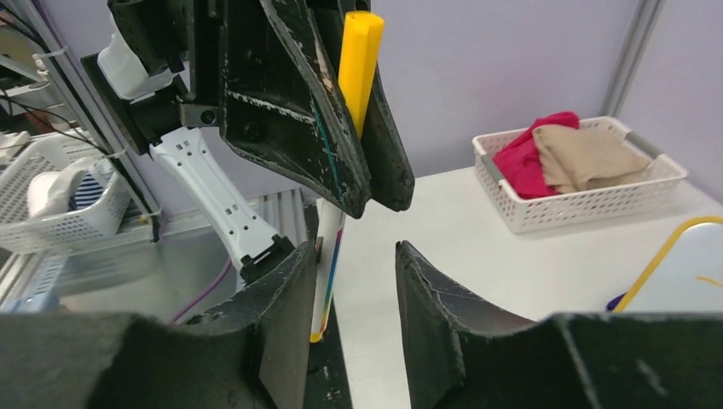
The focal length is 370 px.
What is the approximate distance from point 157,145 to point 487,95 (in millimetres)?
615

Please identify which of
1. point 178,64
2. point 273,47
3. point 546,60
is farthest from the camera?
point 546,60

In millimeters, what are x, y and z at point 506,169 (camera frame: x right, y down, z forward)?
(270, -68, 678)

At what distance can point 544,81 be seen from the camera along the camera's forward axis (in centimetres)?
76.2

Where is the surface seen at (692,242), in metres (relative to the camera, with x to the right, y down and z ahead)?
(0.288, 0.032, 0.316)

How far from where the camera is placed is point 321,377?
49.2 cm

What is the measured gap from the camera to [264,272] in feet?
1.497

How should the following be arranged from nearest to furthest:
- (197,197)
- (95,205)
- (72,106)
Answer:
(197,197), (72,106), (95,205)

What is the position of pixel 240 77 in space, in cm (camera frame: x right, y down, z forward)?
(-4.8, -5.2, 14.7)

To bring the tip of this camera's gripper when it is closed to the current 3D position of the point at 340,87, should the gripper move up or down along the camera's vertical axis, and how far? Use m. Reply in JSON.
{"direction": "up", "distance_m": 0.056}

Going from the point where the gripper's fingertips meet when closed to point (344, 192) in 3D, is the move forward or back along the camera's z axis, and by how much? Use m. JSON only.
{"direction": "back", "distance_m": 0.024}

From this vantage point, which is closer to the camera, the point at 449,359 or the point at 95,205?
the point at 449,359

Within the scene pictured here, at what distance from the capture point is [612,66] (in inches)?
30.43

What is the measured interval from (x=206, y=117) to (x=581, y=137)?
68.6cm

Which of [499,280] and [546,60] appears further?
[546,60]

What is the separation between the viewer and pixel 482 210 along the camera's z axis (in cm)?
69.5

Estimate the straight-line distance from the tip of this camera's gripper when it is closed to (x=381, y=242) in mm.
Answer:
515

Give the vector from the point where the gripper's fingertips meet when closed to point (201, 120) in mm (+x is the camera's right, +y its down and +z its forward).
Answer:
(-68, -54, 11)

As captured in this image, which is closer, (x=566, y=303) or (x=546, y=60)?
(x=566, y=303)

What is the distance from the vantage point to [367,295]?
0.582 m

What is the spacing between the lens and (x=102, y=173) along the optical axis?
2.385 feet

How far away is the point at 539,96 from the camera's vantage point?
2.571 feet

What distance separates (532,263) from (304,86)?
0.562 metres

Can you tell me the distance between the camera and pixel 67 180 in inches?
28.11

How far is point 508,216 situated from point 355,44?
594mm

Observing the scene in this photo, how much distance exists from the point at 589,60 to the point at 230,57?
2.752 ft

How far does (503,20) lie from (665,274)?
20.57 inches
